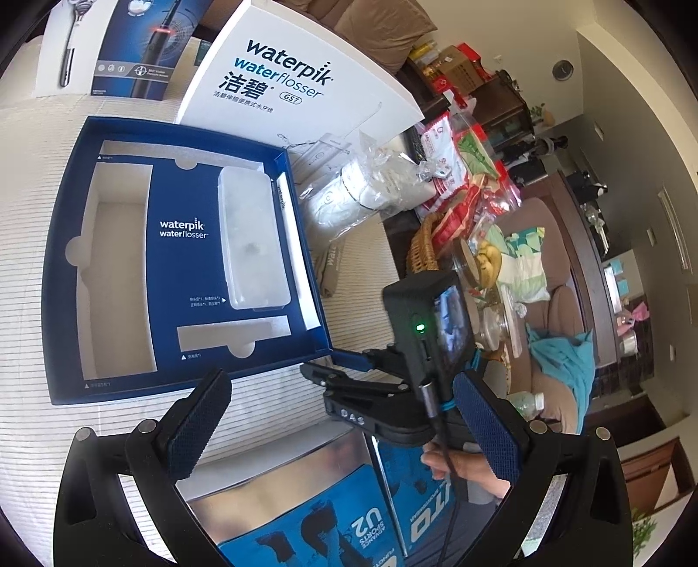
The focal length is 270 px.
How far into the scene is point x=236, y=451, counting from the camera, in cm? 19.3cm
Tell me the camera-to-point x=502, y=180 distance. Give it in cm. 54.7cm
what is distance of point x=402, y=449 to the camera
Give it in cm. 24.8cm
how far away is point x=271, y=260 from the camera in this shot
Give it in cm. 19.5cm
